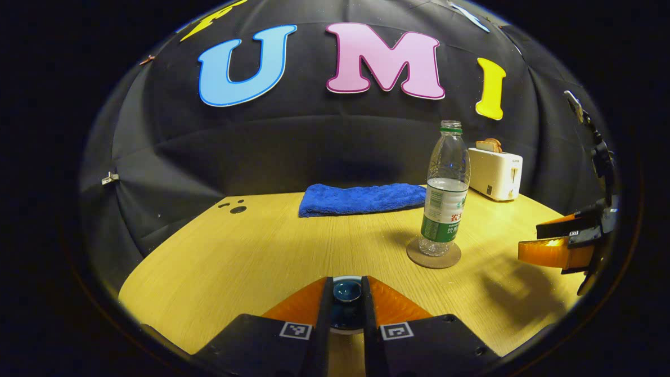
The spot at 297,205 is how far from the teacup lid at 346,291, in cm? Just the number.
40
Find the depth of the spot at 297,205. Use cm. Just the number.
49
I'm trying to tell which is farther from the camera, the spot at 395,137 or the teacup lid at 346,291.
spot at 395,137
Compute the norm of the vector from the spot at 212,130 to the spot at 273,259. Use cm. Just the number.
48
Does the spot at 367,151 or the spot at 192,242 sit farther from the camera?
spot at 367,151
